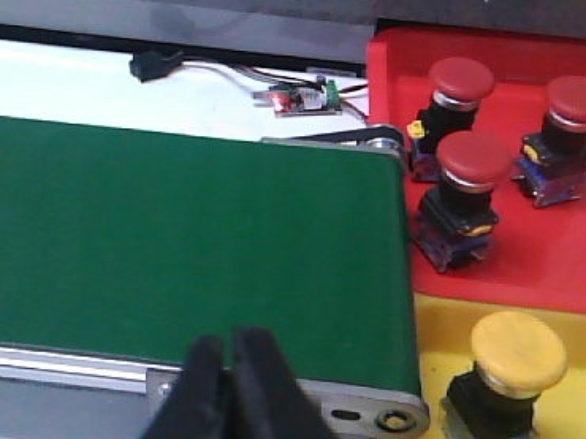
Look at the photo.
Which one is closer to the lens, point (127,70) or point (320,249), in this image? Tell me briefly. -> Point (320,249) is nearer.
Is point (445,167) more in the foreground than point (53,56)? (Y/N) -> Y.
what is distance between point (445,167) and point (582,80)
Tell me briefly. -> Straight line: 0.113m.
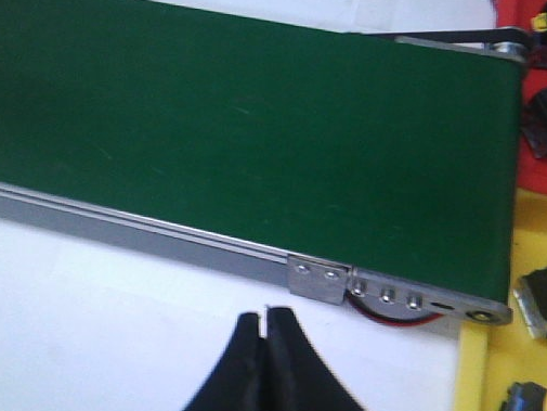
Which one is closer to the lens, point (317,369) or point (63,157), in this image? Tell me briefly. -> Point (317,369) is nearer.
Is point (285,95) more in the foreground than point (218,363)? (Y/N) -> N.
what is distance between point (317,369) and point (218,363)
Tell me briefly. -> Straight line: 0.017m.
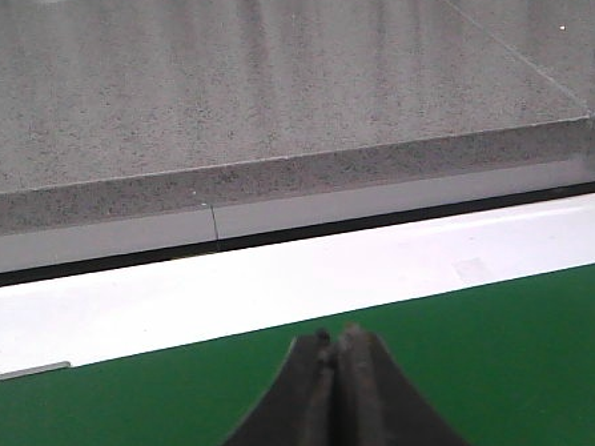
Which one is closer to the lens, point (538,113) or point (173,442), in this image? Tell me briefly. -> Point (173,442) is nearer.
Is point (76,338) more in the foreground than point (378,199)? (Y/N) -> Y.
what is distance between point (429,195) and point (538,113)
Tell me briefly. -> Straight line: 0.130m.
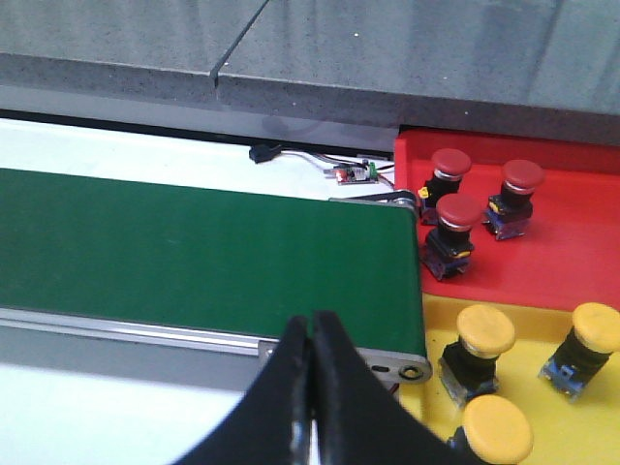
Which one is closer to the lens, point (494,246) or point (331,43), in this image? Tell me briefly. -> Point (494,246) is nearer.
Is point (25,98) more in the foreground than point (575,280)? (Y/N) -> N.
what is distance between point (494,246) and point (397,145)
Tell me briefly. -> Straight line: 0.162m.
